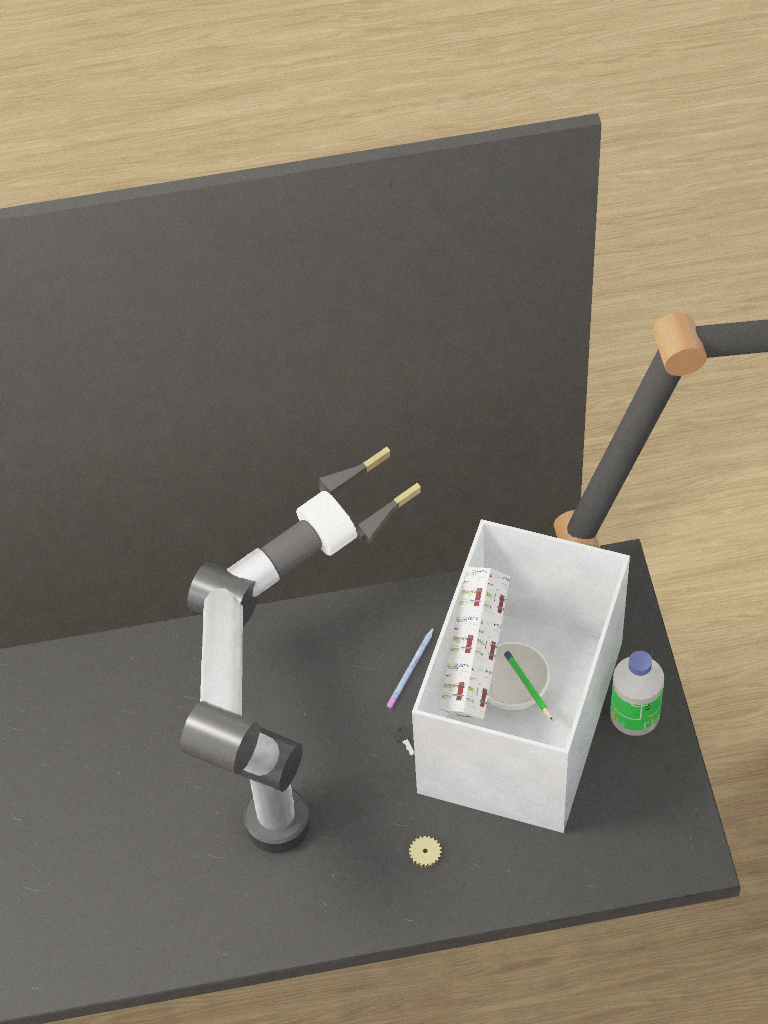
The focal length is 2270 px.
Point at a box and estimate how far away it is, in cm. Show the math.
Location: (474, 642)
Edges: (461, 716), (489, 568)
Span in the image = √((489 − 461)² + (716 − 568)²) = 151 px
Real span ≈ 19.3 cm
Depth = focal length × real span ÷ span in the image = 2270 × 19.3 ÷ 151 = 290.1 cm
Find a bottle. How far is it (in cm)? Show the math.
Location: (637, 694)
Edges: (612, 691), (661, 695)
Span in the image = √((661 − 612)² + (695 − 691)²) = 49 px
Real span ≈ 6.5 cm
Depth = focal length × real span ÷ span in the image = 2270 × 6.5 ÷ 49 = 301.1 cm
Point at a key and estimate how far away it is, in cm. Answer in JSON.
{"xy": [403, 738], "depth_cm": 303.6}
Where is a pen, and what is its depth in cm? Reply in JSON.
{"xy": [410, 669], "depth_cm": 309.0}
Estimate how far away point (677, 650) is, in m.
3.941
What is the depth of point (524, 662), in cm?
307.8
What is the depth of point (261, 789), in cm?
284.1
